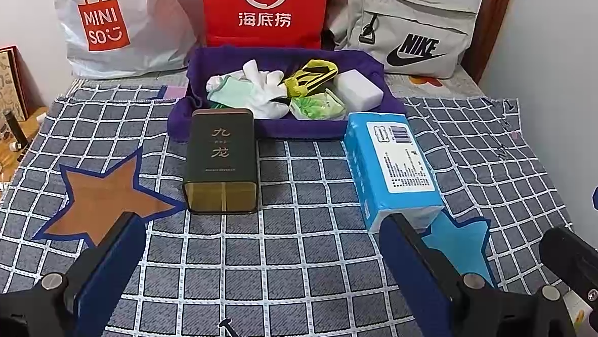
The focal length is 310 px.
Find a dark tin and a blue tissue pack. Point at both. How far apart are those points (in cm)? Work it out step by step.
Dark tin: pixel (221, 161), depth ≈ 33.0 cm
Blue tissue pack: pixel (392, 172), depth ≈ 33.5 cm
Gap across the image ≈ 19.4 cm
Depth gap = 33.5 - 33.0 = 0.5 cm
Distance = √(gap across the image² + depth gap²) = √(19.4² + 0.5²) = 19.4 cm
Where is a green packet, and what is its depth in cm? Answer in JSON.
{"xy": [316, 106], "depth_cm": 45.5}
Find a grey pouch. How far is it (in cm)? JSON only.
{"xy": [410, 32], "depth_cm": 54.8}
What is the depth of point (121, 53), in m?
0.484
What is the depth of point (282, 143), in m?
0.441
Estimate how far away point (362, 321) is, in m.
0.260
